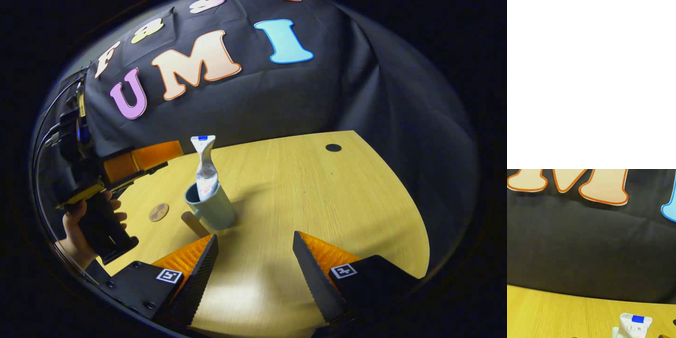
Input: how far away is pixel (636, 204) from pixel (579, 291)
(in mm) Just the number.
Output: 355
Input: distance camera pixel (661, 306)
(in mm) Just the number.
Output: 570
Input: Pixel (540, 244) and pixel (557, 199): distance? (in mm) Just the number.
Output: 146
Input: Depth estimate for pixel (579, 291), please. (in mm) Just the number.
Output: 548
Input: Give an estimate of the distance between pixel (606, 174) and pixel (661, 306). (in mm) Just the number.
Output: 538
